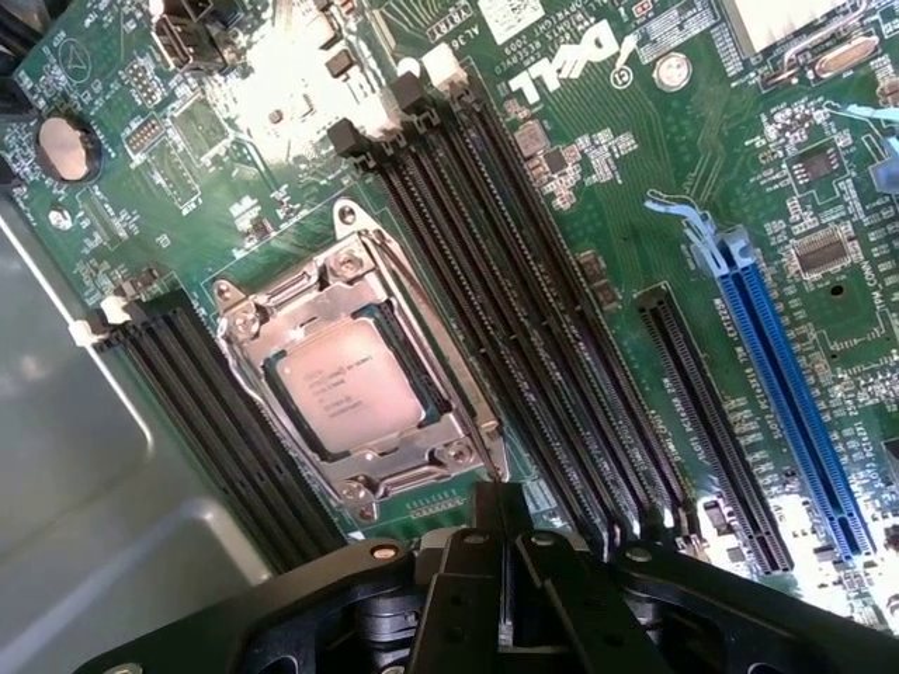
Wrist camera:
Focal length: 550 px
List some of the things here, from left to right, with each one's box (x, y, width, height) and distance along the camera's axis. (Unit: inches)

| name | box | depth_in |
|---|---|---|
| green motherboard | [0, 0, 899, 630] | 7.1 |
| silver CPU processor | [214, 199, 293, 323] | 6.8 |

